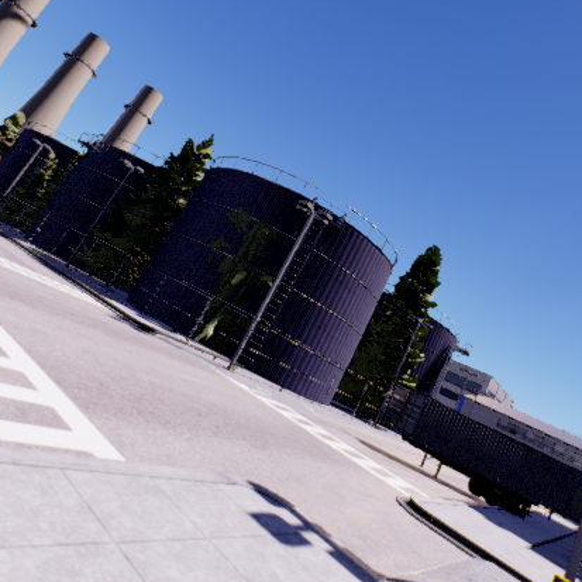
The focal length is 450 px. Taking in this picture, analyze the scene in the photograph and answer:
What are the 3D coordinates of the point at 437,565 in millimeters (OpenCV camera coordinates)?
(3139, 5692, 10124)

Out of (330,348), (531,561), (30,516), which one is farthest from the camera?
(330,348)

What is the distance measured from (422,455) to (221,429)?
98.8 ft

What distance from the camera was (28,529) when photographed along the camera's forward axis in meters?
4.17

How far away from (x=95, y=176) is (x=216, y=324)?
2569cm

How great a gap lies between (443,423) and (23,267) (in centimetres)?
2371

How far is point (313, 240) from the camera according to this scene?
3163cm

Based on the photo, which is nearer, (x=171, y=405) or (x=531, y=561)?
(x=171, y=405)

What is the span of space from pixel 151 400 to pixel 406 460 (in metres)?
21.1

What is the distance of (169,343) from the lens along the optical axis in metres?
24.2

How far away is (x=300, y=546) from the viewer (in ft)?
21.9

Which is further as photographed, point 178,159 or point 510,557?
point 178,159

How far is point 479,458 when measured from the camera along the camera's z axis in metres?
25.8

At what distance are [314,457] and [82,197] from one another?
40.6 metres

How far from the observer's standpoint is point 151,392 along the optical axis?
12.2m

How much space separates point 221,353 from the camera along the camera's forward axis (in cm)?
3035

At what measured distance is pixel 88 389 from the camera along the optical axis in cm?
970

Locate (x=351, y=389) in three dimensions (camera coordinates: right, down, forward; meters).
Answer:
(5.75, 8.78, 42.74)

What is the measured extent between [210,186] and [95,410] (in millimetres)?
28127

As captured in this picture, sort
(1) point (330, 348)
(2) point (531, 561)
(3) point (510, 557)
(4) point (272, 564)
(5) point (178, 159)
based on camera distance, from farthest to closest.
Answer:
(5) point (178, 159), (1) point (330, 348), (2) point (531, 561), (3) point (510, 557), (4) point (272, 564)

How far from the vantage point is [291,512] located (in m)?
7.80

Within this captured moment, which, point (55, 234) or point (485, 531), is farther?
point (55, 234)

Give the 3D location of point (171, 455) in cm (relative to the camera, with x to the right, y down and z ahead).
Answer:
(-202, 276, 843)
